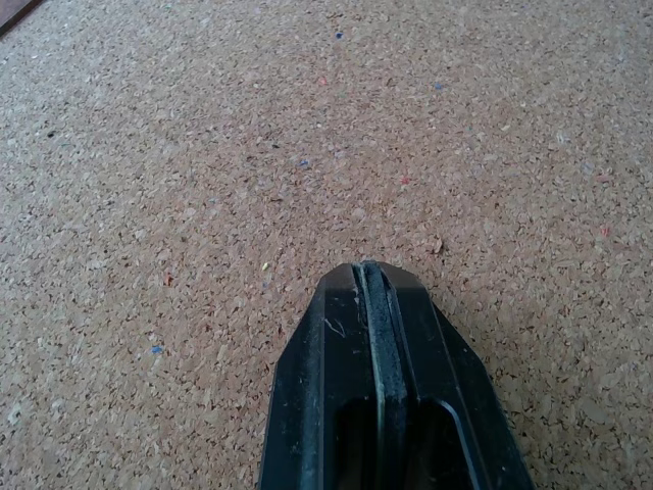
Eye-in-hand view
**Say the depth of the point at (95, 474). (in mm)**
92 mm

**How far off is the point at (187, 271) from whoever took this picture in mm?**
113 mm

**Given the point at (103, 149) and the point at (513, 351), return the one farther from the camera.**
The point at (103, 149)

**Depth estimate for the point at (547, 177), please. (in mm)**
119 mm

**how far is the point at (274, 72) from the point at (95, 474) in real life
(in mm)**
133 mm

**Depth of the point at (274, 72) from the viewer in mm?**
146 mm

